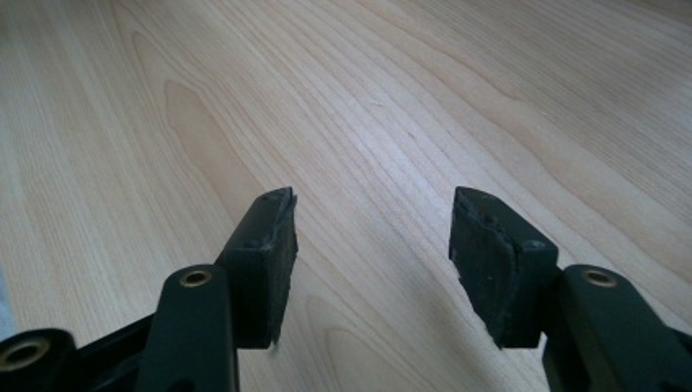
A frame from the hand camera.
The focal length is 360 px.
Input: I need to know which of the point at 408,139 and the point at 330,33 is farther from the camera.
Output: The point at 330,33.
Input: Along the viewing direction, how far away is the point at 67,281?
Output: ~17.6 centimeters.
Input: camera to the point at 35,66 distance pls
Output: ~24.6 centimeters.
